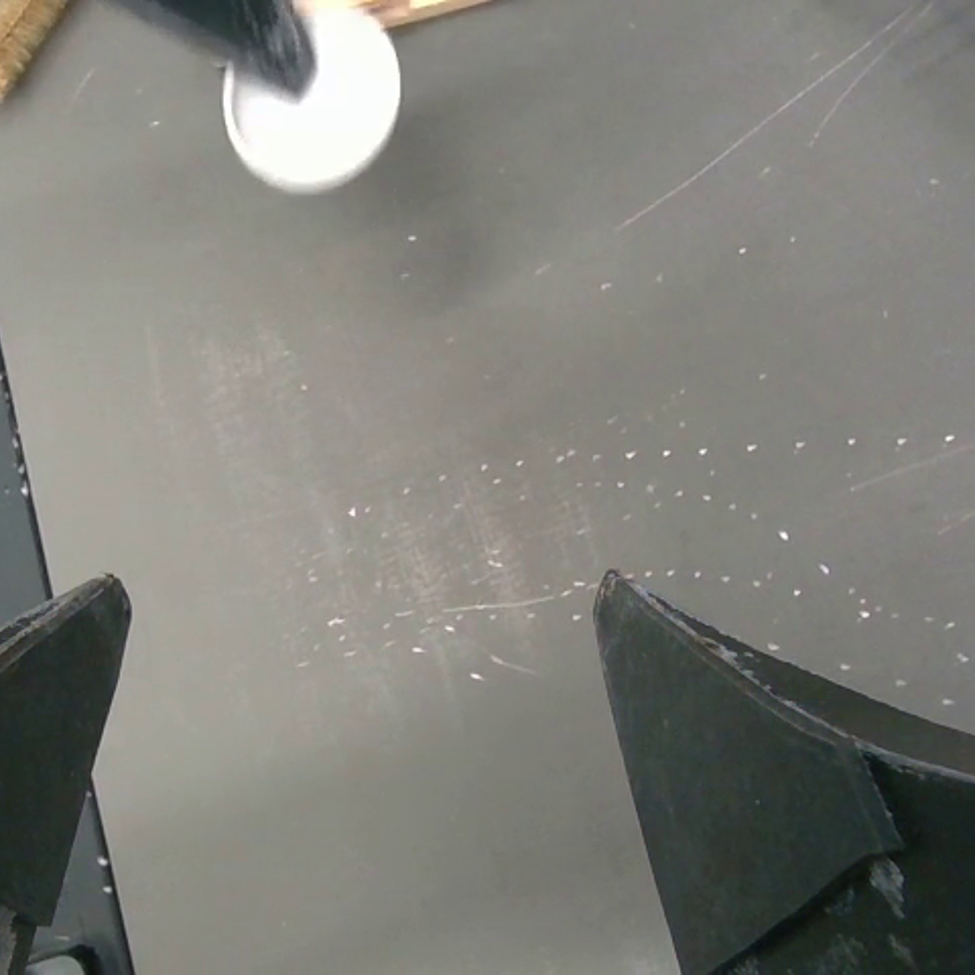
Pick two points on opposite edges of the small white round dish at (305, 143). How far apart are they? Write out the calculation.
Physical size ≈ 5.3 cm
Opposite edges: (241, 155), (396, 50)
Size in the image = sqrt((396 - 241)^2 + (155 - 50)^2) = 187 px
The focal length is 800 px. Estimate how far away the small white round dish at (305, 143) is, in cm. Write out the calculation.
Depth = focal length * physical size / size in the image = 800 * 5.3 / 187 = 22.7 cm
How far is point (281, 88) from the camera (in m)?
0.230
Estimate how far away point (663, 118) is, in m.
0.297
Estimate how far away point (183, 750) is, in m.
0.301
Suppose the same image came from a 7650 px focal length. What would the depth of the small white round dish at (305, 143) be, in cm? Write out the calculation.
Depth = focal length * physical size / size in the image = 7650 * 5.3 / 187 = 216.8 cm
